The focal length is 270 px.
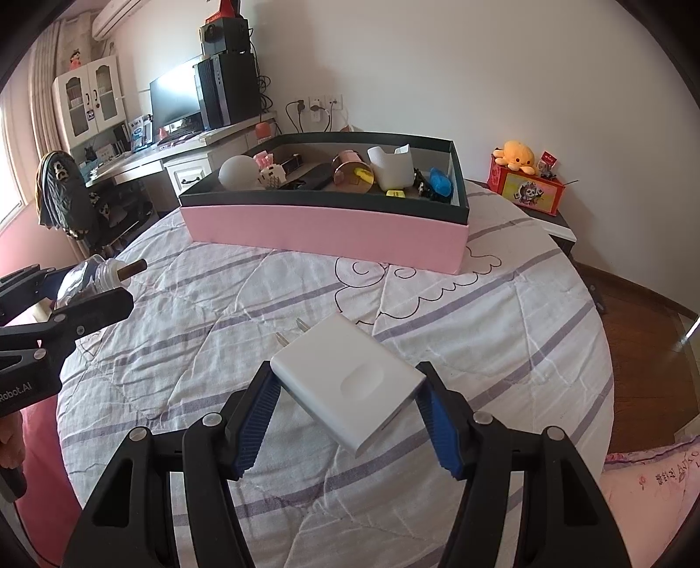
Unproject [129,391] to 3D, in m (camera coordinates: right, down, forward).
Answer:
(-0.154, 0.066, 0.139)

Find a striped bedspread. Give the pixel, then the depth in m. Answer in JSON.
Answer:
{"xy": [438, 306], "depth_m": 0.181}

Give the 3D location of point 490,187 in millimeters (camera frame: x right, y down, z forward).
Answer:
(679, -523, 1048)

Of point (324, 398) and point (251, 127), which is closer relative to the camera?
point (324, 398)

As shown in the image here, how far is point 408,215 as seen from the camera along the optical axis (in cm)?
18.4

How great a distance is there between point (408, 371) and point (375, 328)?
7.6cm

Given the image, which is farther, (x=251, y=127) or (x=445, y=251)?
(x=251, y=127)

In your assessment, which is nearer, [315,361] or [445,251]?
[315,361]

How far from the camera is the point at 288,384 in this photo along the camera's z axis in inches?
3.82

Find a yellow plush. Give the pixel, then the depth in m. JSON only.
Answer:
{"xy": [516, 156], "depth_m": 0.815}

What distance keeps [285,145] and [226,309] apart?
1.078 ft

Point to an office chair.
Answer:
(66,197)

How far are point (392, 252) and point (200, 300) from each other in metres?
0.161

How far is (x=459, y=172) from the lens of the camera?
225 millimetres

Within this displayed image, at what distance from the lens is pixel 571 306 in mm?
167

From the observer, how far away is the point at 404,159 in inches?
10.93

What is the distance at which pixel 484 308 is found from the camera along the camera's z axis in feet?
0.577

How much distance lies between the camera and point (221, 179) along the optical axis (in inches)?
10.24

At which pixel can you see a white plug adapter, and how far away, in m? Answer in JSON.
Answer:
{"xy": [350, 380], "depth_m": 0.095}

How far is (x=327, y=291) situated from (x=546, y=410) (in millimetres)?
171

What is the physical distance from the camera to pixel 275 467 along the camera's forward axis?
0.373ft
